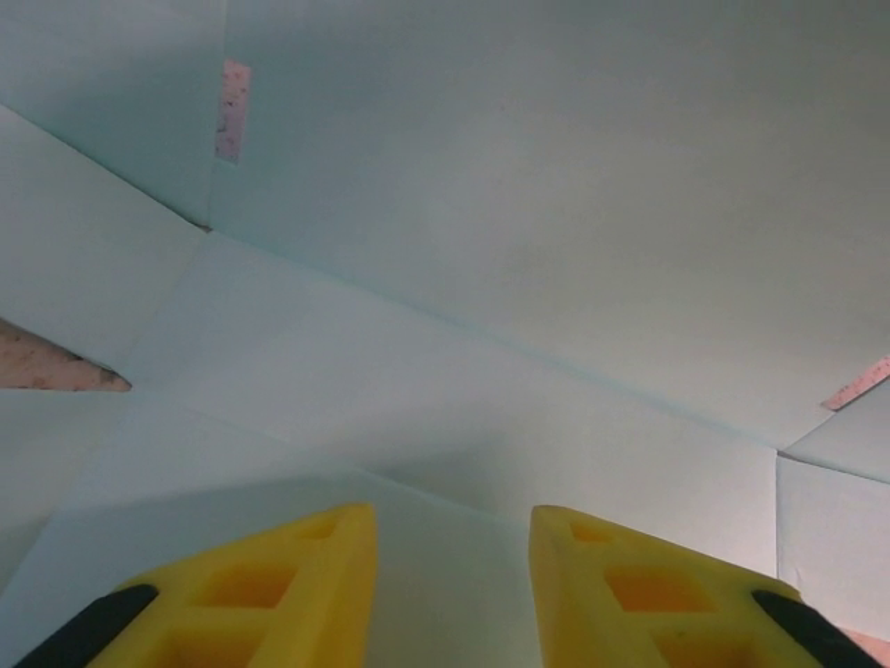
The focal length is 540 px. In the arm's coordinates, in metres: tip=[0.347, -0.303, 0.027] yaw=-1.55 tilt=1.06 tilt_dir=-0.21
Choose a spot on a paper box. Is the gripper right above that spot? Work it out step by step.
Paper box: at (501, 279)
Where the gripper would land: (421, 547)
Gap right in the image ≈ 0.010 m
Gap up in the image ≈ 0.054 m
Image right, in the arm's axes = (cos(yaw), sin(yaw)) = (cos(-1.55), sin(-1.55)) = (0.021, -1.000)
Image up, in the arm's axes = (-sin(yaw), cos(yaw)) = (1.000, 0.021)
Move = gap right · image right + gap up · image up = 0.010 · (0.021, -1.000) + 0.054 · (1.000, 0.021) = (0.054, -0.009) m
New position = tip + move = (0.347, -0.303) + (0.054, -0.009) = (0.401, -0.312) m
Distance to move = √(0.054² + (-0.009)²) = 0.055 m
Lined up (within 0.02 m)? 0.055 ≥ 0.02, so no
